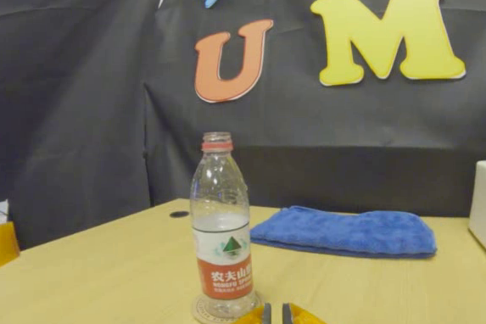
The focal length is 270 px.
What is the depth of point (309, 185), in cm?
68.0
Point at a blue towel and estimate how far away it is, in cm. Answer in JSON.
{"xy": [381, 232], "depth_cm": 44.3}
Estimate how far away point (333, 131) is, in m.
0.622
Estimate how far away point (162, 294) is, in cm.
30.7
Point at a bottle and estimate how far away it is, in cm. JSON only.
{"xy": [226, 300], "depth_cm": 24.3}
